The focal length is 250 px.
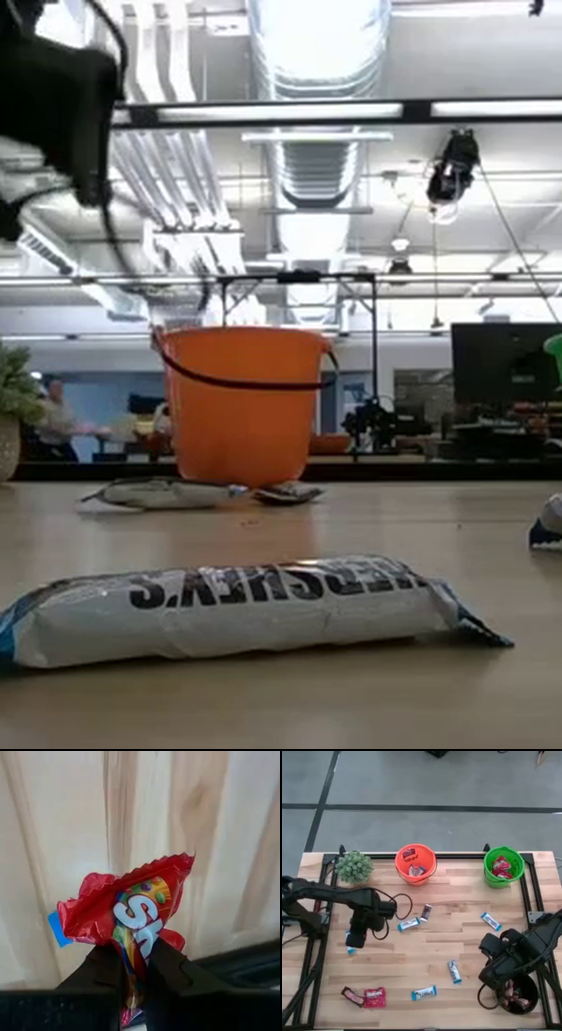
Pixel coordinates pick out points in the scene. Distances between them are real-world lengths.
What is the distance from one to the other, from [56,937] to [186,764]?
0.528ft

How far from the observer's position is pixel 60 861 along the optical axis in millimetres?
171

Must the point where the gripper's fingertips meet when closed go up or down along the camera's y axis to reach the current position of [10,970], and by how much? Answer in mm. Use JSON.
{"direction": "down", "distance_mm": 50}

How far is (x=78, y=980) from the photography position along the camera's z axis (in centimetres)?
6.1

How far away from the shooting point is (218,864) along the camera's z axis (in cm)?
22.4

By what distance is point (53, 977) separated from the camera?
9.21 inches

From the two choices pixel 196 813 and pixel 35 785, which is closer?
pixel 35 785

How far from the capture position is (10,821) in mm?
144

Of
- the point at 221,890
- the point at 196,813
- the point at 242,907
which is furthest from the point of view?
the point at 242,907

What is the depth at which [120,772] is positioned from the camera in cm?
15.4

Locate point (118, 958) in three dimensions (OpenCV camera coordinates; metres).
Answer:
(-0.007, 0.020, 0.075)

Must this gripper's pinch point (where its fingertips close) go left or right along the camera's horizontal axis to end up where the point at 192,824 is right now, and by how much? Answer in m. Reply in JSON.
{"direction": "right", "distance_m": 0.043}

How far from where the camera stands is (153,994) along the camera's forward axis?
0.073 meters

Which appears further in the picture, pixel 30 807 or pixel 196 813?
pixel 196 813

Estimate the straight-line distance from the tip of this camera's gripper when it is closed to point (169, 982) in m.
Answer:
0.048

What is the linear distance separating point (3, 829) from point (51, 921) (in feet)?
0.262

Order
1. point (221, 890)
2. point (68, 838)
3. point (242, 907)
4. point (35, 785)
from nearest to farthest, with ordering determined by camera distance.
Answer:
point (35, 785) < point (68, 838) < point (221, 890) < point (242, 907)

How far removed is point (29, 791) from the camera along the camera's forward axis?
0.459 ft

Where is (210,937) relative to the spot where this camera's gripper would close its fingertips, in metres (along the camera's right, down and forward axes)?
(0.079, 0.029, 0.171)

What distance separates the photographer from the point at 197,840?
0.663 ft

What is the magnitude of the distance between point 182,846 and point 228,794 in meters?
0.047

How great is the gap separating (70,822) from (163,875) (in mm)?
93

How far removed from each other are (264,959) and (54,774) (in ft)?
0.968

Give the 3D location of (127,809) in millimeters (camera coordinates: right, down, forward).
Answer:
(-9, -54, 168)

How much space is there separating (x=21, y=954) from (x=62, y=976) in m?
0.051

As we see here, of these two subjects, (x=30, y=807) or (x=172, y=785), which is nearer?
(x=30, y=807)

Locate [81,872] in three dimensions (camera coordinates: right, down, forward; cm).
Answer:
(-4.3, -1.4, 18.1)
